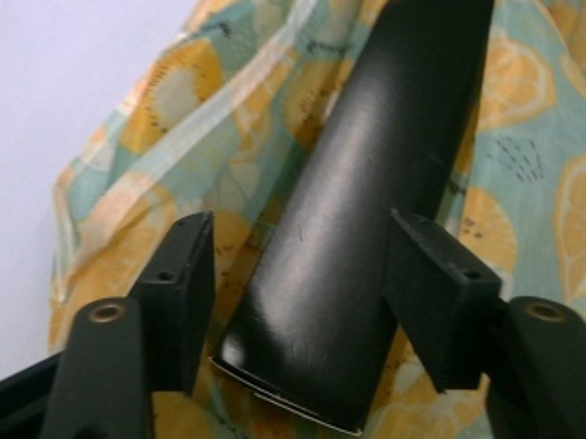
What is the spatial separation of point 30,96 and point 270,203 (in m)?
0.20

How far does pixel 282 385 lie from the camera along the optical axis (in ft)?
0.38

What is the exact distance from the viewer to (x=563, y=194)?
0.13 meters

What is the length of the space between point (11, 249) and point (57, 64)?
0.13 m

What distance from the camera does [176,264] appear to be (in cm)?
7.8

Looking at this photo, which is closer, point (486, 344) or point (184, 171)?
point (486, 344)

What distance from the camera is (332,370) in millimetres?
116

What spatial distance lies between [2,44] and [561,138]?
33.0 cm

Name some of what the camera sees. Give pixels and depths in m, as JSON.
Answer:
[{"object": "black box", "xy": [367, 220], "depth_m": 0.124}]

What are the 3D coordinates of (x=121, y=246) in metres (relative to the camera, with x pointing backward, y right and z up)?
(-0.103, -0.046, -0.007)

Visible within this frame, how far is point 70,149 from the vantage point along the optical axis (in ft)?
0.73

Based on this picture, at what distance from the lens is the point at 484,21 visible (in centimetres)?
16.2

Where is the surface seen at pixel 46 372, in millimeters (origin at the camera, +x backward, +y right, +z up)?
(-63, -41, -26)

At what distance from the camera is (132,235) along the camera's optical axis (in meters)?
0.10

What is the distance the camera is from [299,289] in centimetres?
12.5

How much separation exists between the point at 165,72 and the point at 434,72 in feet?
0.32

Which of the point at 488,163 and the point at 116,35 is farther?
the point at 116,35

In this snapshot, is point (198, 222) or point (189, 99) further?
point (189, 99)
